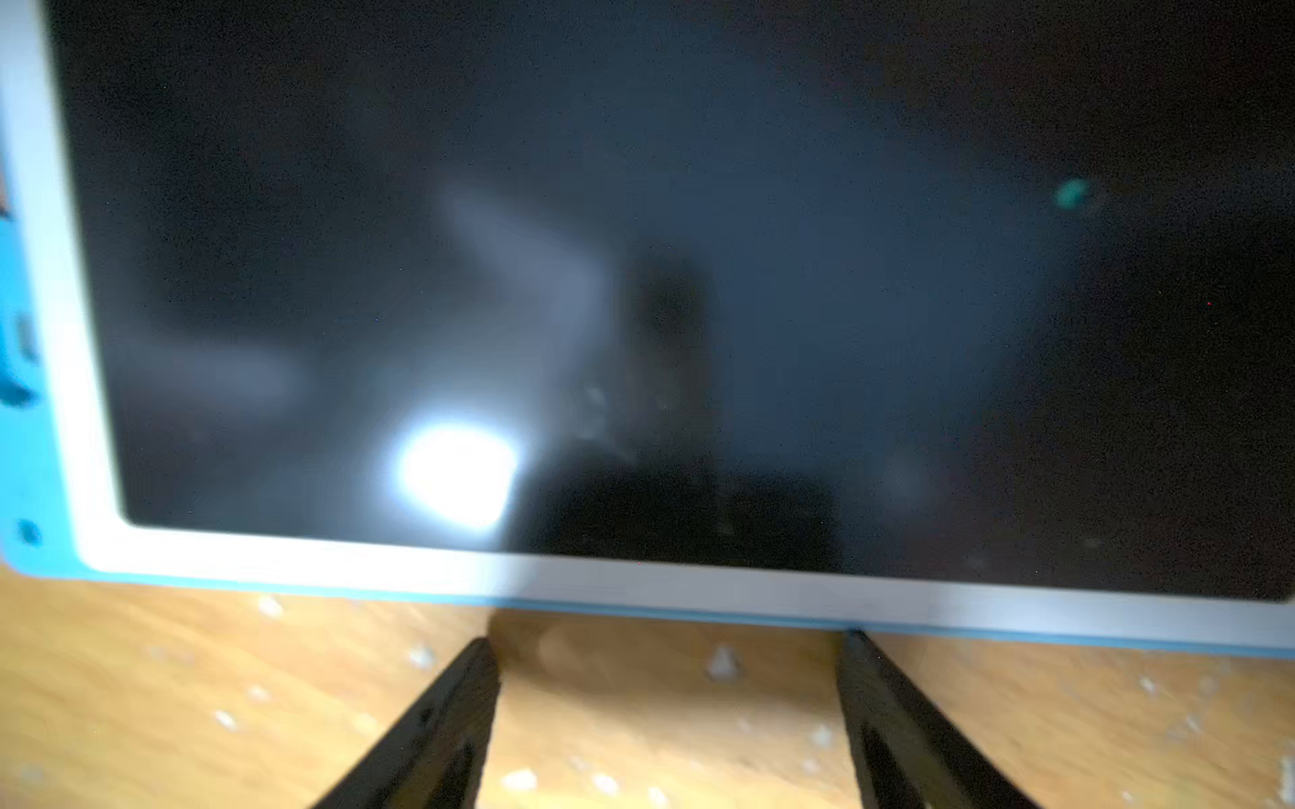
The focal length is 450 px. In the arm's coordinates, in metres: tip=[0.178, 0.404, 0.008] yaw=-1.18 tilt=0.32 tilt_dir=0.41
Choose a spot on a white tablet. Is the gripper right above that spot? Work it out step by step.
White tablet: pixel (762, 313)
Going straight down, the gripper lands at: (650, 660)
Error right in the image ≈ 0.020 m
Error up in the image ≈ 0.067 m
Image right, in the arm's axes = (cos(yaw), sin(yaw)) = (cos(-1.18), sin(-1.18)) = (0.381, -0.925)
Image up, in the arm's axes = (-sin(yaw), cos(yaw)) = (0.925, 0.381)
Move = error right · image right + error up · image up = 0.020 · (0.381, -0.925) + 0.067 · (0.925, 0.381) = (0.070, 0.007) m
Target = tip + move = (0.178, 0.404) + (0.070, 0.007) = (0.248, 0.411) m
Length of the move = √(0.070² + 0.007²) = 0.070 m
Lined up (within 0.02 m)? 0.070 ≥ 0.02, so no
